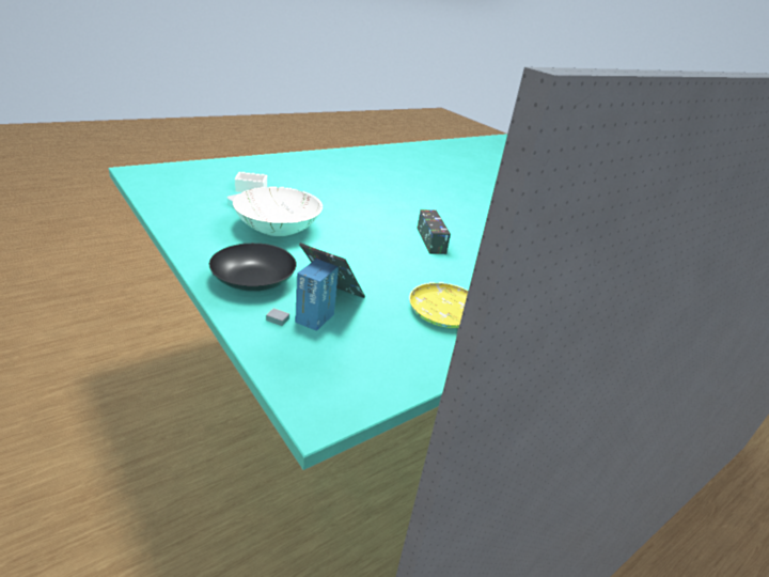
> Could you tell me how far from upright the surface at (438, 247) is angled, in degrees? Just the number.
0
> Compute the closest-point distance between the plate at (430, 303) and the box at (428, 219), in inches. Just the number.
6.5
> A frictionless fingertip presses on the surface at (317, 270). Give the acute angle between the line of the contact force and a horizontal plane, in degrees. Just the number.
90
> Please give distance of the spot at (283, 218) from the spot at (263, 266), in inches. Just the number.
9.7
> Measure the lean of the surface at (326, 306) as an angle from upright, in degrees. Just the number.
0
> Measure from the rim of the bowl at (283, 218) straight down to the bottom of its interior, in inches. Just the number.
2.5
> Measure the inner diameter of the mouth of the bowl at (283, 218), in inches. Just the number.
8.1
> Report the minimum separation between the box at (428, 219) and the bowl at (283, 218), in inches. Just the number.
10.2
